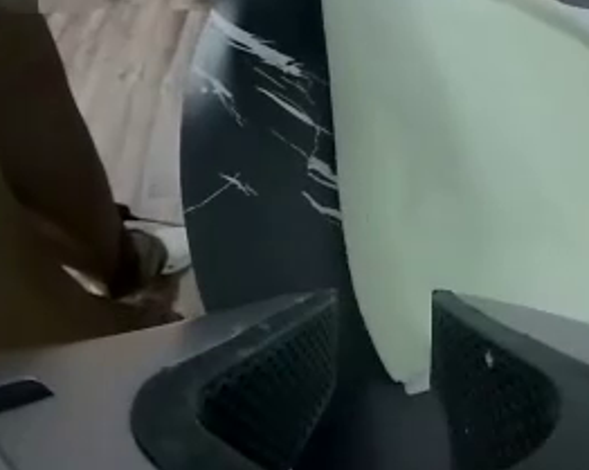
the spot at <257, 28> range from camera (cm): 20
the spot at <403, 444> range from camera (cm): 13
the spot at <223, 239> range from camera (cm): 15
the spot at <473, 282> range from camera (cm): 15
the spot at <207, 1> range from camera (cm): 117
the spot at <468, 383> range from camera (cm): 9
